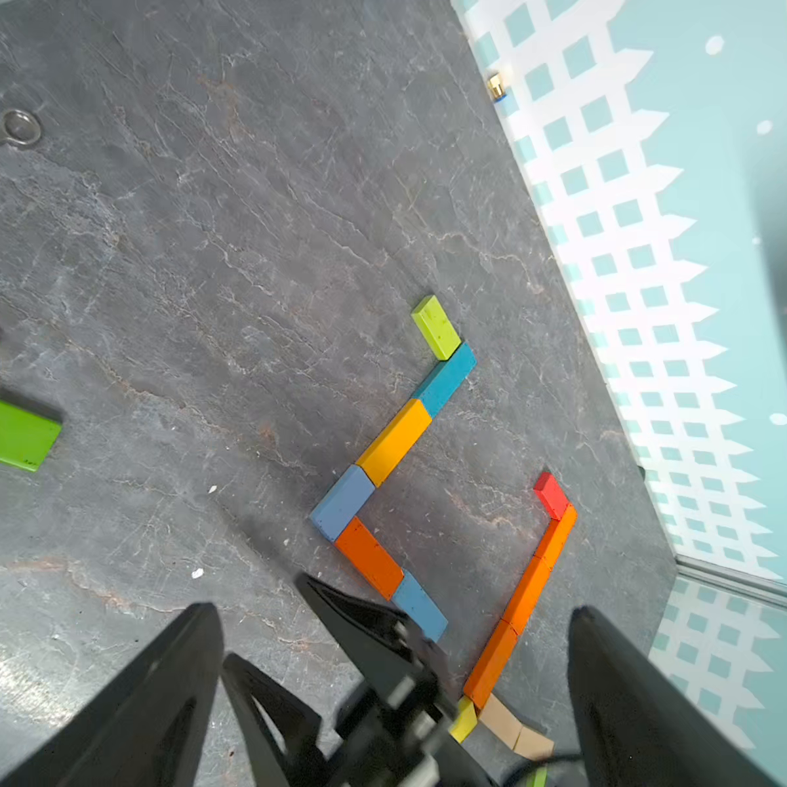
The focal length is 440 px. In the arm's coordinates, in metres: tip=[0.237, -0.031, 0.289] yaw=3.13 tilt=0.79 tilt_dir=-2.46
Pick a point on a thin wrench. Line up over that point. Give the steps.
Thin wrench: pixel (20, 129)
Spot straight below the gripper: (151, 458)
Offset right in the image: about -0.073 m
Offset up in the image: about 0.196 m
Image right, in the arm's axes = (cos(yaw), sin(yaw)) = (cos(3.13), sin(3.13)) = (-1.000, 0.012)
Image up, in the arm's axes = (-sin(yaw), cos(yaw)) = (-0.012, -1.000)
Move = offset right * image right + offset up * image up = -0.073 * (-1.000, 0.012) + 0.196 * (-0.012, -1.000) = (0.071, -0.197) m
New position = tip + move = (0.237, -0.031) + (0.071, -0.197) = (0.308, -0.228) m
Distance to move = sqrt(0.071^2 + (-0.197)^2) = 0.209 m
Lined up before moving (within 0.02 m)? 0.209 >= 0.02, so no
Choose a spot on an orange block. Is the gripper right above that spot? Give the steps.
Orange block: pixel (356, 542)
Spot straight below the gripper: (151, 458)
Offset right in the image: about 0.166 m
Offset up in the image: about -0.088 m
Image right, in the arm's axes = (cos(yaw), sin(yaw)) = (cos(3.13), sin(3.13)) = (-1.000, 0.012)
Image up, in the arm's axes = (-sin(yaw), cos(yaw)) = (-0.012, -1.000)
Move = offset right * image right + offset up * image up = 0.166 * (-1.000, 0.012) + (-0.088) * (-0.012, -1.000) = (-0.165, 0.090) m
New position = tip + move = (0.237, -0.031) + (-0.165, 0.090) = (0.072, 0.059) m
Distance to move = sqrt((-0.165)^2 + 0.090^2) = 0.188 m
Lined up (within 0.02 m)? 0.188 >= 0.02, so no
